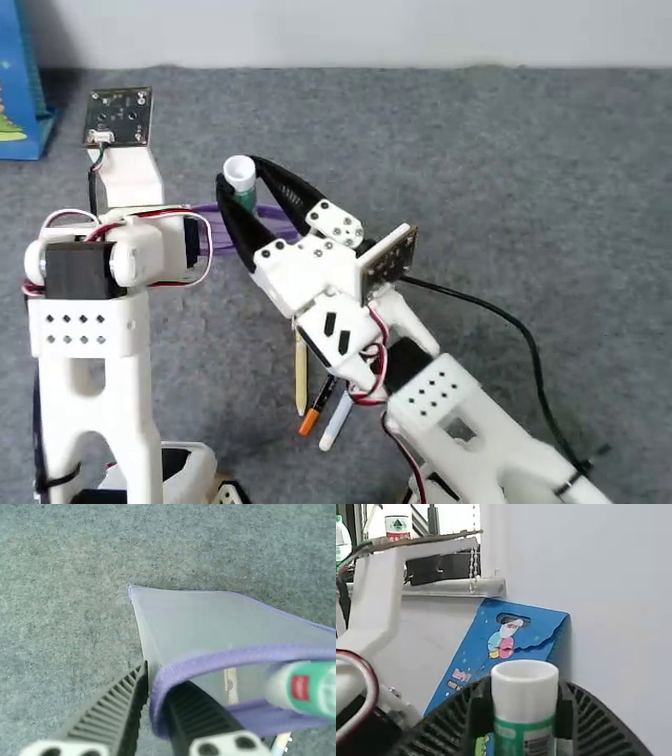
The range from the camera to the surface at (x=351, y=526) is 1483 mm.
The camera is separated from the glue stick at (x=523, y=747) by 117 mm.
Looking at the surface at (x=578, y=598) and the surface at (x=438, y=602), the one further back is the surface at (x=438, y=602).
The surface at (x=573, y=638) has a depth from the camera of 553 mm.
